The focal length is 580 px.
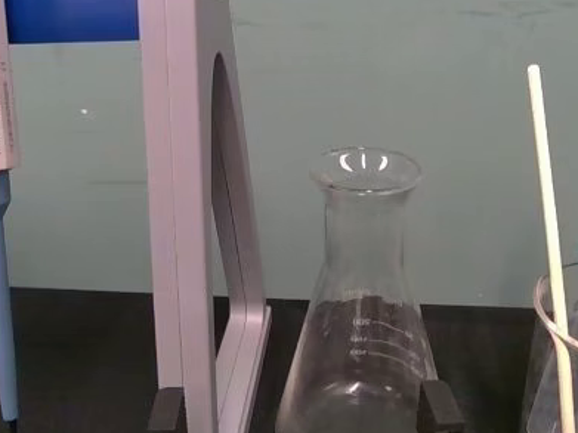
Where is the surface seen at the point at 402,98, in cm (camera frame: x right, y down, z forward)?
(11.5, -12.0, 59.4)

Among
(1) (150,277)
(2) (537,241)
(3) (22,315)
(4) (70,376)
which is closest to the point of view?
(4) (70,376)

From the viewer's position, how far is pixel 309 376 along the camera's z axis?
0.249 m

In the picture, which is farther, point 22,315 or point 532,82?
point 22,315

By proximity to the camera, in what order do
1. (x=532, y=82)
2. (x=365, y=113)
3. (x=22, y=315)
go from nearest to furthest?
(x=532, y=82), (x=22, y=315), (x=365, y=113)

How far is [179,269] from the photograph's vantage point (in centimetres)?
21.7

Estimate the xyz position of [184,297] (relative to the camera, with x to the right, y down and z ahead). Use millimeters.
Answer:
(-40, 31, 219)

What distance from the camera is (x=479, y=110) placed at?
59.1 centimetres

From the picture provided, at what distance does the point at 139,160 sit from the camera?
66.9 cm

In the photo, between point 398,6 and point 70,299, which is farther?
point 398,6

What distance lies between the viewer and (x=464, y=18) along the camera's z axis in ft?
1.816

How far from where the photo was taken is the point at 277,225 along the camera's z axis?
0.674m

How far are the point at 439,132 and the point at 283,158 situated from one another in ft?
0.549

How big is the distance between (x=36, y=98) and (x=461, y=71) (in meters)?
0.466

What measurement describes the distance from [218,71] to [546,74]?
0.432 metres

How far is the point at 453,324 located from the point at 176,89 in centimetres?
25.5

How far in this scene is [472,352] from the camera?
13.98 inches

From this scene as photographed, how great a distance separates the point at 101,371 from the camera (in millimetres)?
351

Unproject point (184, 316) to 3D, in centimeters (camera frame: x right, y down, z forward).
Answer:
(-4.0, 3.8, 22.1)

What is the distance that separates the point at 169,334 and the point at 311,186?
436mm

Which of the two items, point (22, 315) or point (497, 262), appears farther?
point (497, 262)

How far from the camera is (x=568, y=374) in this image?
0.224m

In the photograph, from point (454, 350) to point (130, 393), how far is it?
19.3cm
